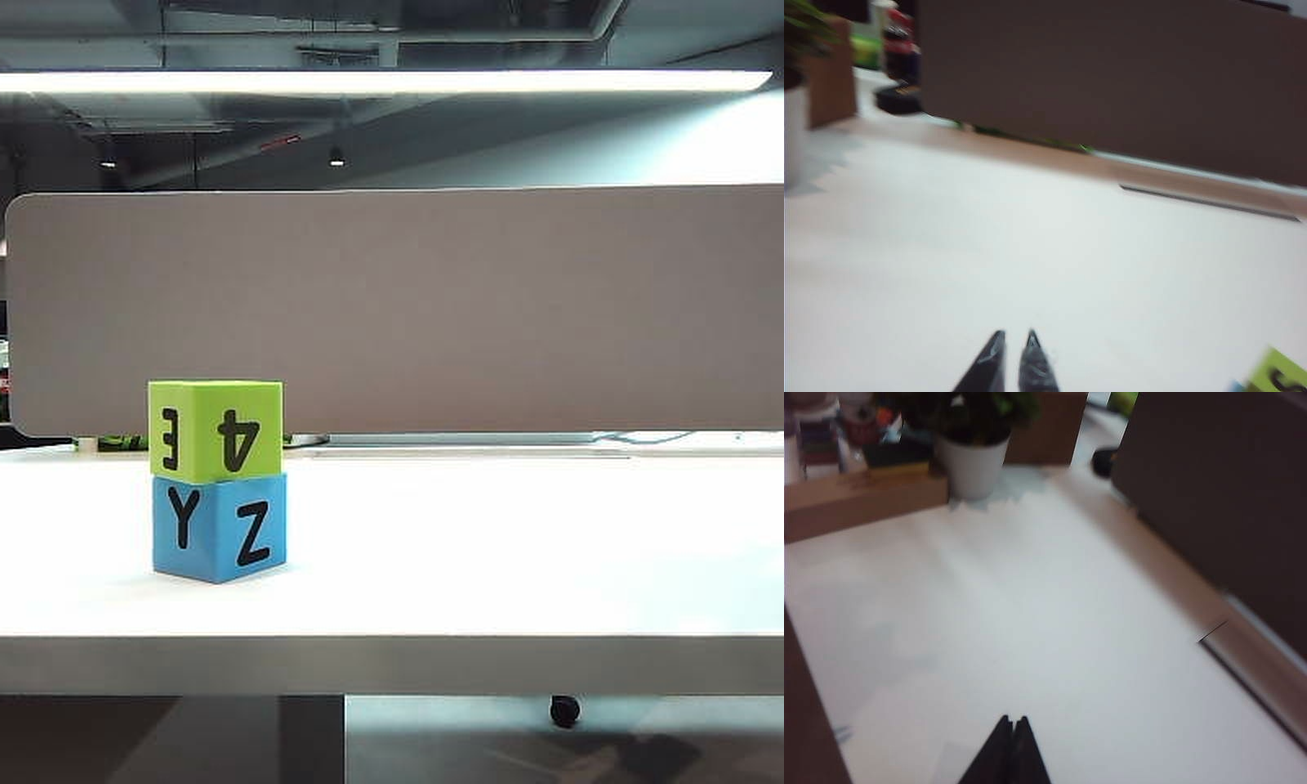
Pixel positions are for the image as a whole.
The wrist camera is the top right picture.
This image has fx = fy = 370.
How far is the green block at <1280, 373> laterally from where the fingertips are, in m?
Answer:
right: 0.178 m
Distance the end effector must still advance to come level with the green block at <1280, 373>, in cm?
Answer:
~11.5 cm
